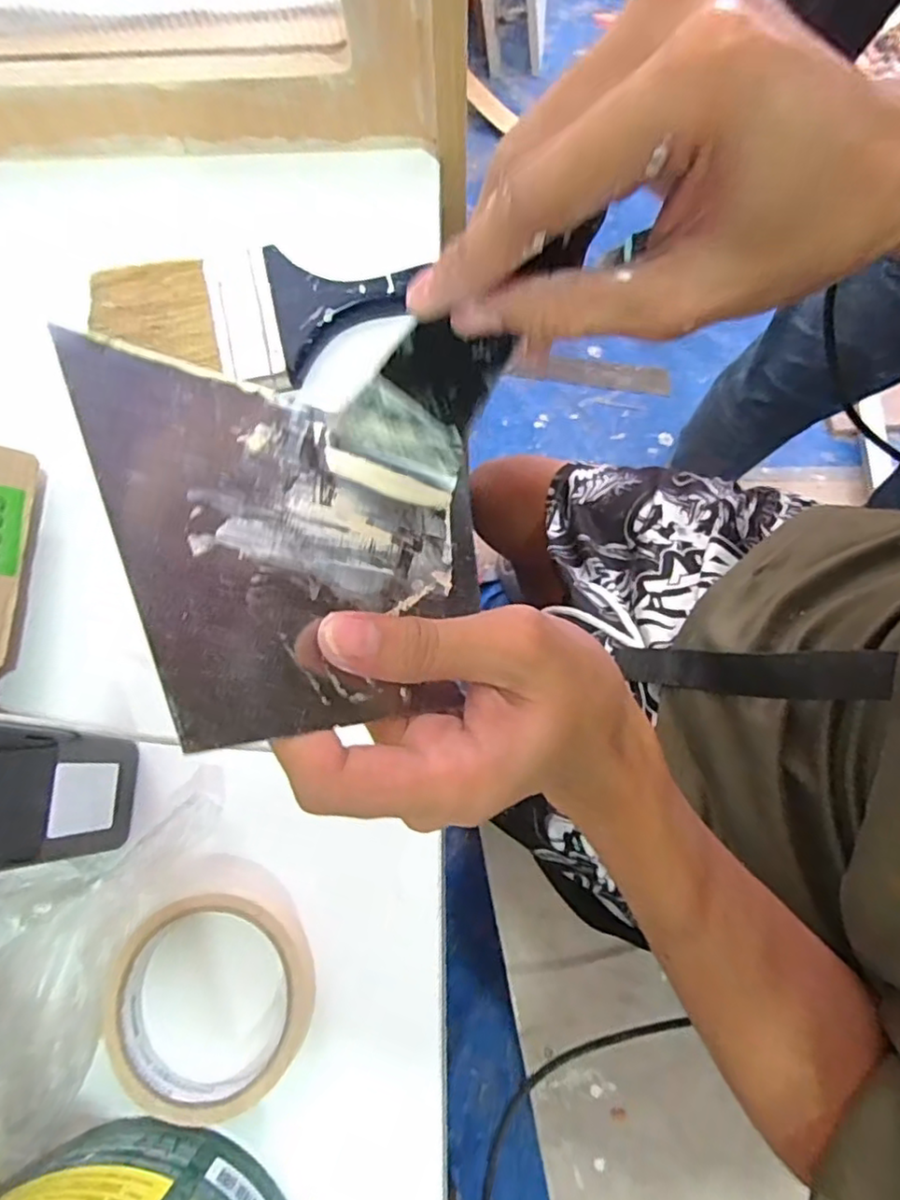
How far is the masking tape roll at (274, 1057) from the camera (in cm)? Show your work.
Edge pixels: (209, 893), (209, 1124)
Physical size ≈ 10.9 cm
Apparent size = 1124 - 893 = 231 px
Focal length ≈ 650 px
Depth = focal length × physical size / apparent size = 650 × 10.9 / 231 = 30.7 cm
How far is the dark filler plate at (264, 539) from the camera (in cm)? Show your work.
Edge pixels: (103, 507), (470, 507)
Physical size ≈ 10.7 cm
Apparent size = 470 - 103 = 367 px
Depth = focal length × physical size / apparent size = 650 × 10.7 / 367 = 19.0 cm
